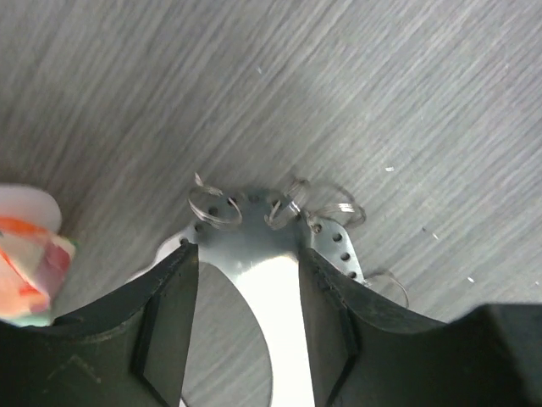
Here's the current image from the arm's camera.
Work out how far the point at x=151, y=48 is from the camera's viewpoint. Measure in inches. approximately 5.2 inches
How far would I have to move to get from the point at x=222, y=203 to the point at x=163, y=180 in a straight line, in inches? approximately 1.0 inches
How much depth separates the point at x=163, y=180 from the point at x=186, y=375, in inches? approximately 1.4 inches
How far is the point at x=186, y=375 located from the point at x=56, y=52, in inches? approximately 6.2 inches
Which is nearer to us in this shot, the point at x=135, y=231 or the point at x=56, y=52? the point at x=56, y=52
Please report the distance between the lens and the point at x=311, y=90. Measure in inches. approximately 5.4 inches
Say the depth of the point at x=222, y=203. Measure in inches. approximately 5.9 inches
